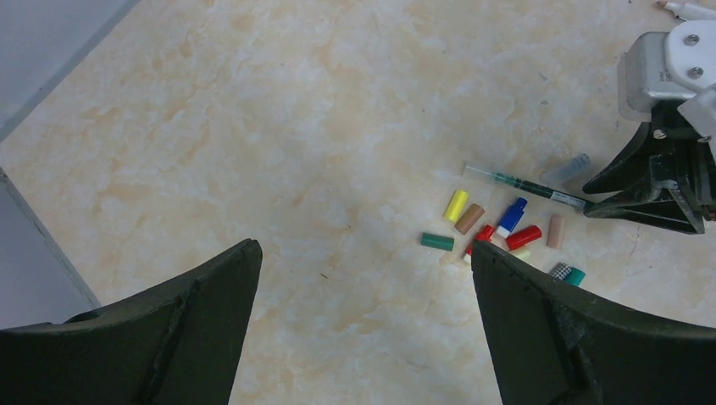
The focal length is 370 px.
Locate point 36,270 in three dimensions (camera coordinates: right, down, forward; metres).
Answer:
(-0.353, 0.075, 0.404)

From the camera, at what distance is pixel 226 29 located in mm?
410

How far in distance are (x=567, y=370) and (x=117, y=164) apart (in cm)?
47.4

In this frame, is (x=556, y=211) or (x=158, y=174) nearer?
(x=556, y=211)

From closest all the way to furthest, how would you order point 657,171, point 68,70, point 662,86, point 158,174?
point 662,86
point 657,171
point 158,174
point 68,70

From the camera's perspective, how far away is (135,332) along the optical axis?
7.0 centimetres

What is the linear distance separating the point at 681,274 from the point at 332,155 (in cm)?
33.9

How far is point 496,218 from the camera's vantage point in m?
0.347

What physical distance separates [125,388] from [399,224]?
0.306 m

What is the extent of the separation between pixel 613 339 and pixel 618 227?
1.091ft

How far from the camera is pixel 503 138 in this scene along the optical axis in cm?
35.2

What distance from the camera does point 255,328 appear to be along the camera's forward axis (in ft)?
1.234

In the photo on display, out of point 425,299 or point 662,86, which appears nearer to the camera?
point 662,86

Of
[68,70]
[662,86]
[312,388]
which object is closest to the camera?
[662,86]

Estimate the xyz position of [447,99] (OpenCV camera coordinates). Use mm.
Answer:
(90, -103, 364)

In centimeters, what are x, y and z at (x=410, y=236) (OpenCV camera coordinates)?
(5.2, 3.4, 35.8)

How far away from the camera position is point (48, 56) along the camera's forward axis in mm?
432

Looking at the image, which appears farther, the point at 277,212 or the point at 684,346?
the point at 277,212

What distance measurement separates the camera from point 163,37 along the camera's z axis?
0.423m

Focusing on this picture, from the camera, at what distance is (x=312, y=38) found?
392mm

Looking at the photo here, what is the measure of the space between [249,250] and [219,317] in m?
0.032

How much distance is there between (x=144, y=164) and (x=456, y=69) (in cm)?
35.4

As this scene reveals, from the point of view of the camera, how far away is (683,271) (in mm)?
317
